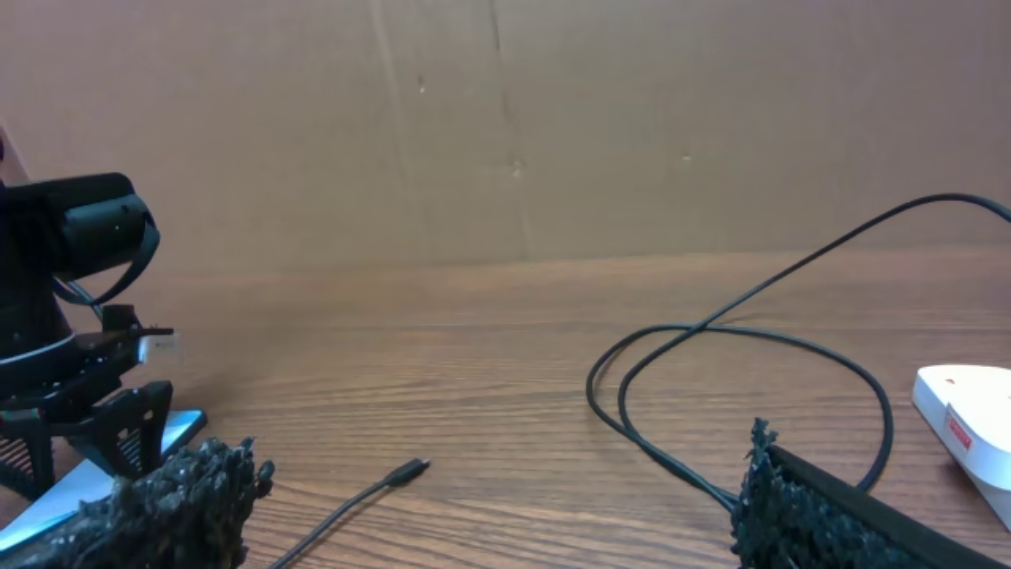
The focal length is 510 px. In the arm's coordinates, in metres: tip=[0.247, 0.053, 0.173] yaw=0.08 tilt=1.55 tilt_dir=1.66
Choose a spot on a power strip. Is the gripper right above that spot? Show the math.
Power strip: pixel (950, 403)
Where the gripper would land: below the picture
Offset right in the picture ≈ 0.224 m
Offset up in the picture ≈ 0.152 m
Picture right, in the arm's axes = (cos(yaw), sin(yaw)) = (cos(0.08), sin(0.08)) = (0.997, 0.080)
Picture up, in the arm's axes = (-sin(yaw), cos(yaw)) = (-0.080, 0.997)
Move = offset right × picture right + offset up × picture up = 0.224 × (0.997, 0.080) + 0.152 × (-0.080, 0.997) = (0.211, 0.169) m
New position = tip + move = (0.247, 0.053) + (0.211, 0.169) = (0.458, 0.222) m
Length of the move = √(0.211² + 0.169²) = 0.270 m
Lined up (within 0.02 m)? 0.270 ≥ 0.02, so no
